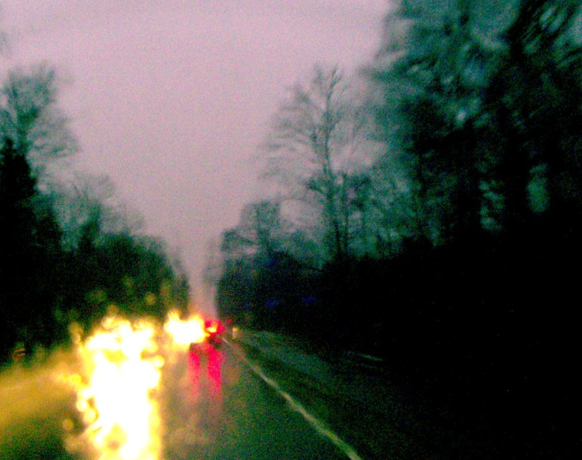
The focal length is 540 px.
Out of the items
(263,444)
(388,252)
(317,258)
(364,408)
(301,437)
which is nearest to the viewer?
(263,444)

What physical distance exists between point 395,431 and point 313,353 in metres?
18.5

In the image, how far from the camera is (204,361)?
2772 cm

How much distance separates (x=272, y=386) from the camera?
1277cm

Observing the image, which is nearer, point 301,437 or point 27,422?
point 301,437

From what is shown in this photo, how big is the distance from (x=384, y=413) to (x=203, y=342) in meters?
19.8

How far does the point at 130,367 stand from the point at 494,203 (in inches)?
623

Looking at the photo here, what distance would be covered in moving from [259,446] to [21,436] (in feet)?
10.8

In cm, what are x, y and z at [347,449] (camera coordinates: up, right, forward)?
(-253, 67, 621)

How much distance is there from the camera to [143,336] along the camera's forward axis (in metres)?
23.8

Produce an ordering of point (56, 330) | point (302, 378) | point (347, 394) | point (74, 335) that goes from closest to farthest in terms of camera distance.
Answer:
point (347, 394), point (302, 378), point (56, 330), point (74, 335)

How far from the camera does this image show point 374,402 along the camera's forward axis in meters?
10.2

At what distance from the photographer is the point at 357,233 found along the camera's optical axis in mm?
38816

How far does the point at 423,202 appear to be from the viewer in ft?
72.2

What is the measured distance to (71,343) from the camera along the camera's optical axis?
38.1m

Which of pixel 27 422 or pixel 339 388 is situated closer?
pixel 27 422

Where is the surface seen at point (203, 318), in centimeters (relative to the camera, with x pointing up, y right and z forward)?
(-462, -462, 2809)

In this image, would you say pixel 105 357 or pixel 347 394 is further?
pixel 105 357

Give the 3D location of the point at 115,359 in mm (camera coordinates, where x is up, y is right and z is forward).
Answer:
(-5747, -7945, 23215)

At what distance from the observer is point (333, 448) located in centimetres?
664

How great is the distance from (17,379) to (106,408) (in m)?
8.73

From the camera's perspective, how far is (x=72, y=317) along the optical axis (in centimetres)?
4536

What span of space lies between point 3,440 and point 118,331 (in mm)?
17649
